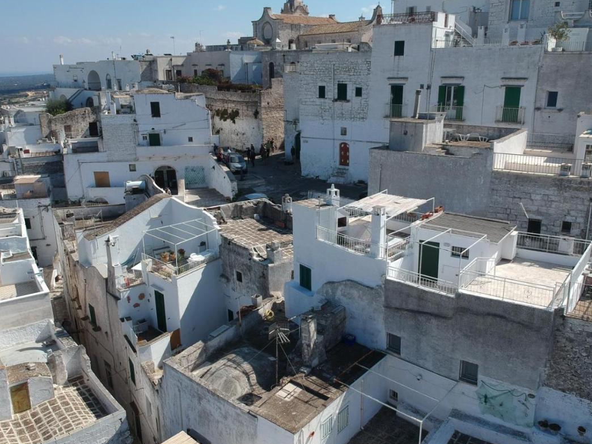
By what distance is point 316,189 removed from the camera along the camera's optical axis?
1261 inches

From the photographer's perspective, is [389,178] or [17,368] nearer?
[17,368]

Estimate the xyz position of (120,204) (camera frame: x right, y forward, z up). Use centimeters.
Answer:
(-1048, 3229, 105)

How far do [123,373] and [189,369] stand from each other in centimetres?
610

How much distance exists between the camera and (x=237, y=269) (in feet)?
65.4

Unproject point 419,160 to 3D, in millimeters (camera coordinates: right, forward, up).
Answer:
(4468, 19320, 2218)

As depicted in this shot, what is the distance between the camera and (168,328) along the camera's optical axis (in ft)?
65.6

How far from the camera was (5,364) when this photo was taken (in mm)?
18238

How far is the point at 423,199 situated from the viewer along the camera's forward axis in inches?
737

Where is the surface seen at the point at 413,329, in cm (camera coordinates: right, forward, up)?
(314, 1429, -289)

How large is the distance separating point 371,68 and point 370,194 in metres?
12.5

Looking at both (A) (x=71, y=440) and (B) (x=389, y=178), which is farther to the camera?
(B) (x=389, y=178)

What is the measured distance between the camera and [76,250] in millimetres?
26013

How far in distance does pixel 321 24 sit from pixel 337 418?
178ft

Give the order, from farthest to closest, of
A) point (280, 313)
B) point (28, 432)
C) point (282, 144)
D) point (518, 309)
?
1. point (282, 144)
2. point (280, 313)
3. point (28, 432)
4. point (518, 309)

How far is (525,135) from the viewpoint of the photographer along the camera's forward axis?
2126 centimetres

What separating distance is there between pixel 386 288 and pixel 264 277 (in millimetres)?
5752

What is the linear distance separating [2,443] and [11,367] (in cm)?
285

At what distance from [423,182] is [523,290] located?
22.3 feet

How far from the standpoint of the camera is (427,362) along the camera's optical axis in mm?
14212

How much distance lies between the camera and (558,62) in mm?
24700

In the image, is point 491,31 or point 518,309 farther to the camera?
point 491,31

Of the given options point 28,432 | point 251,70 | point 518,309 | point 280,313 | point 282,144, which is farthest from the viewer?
point 251,70
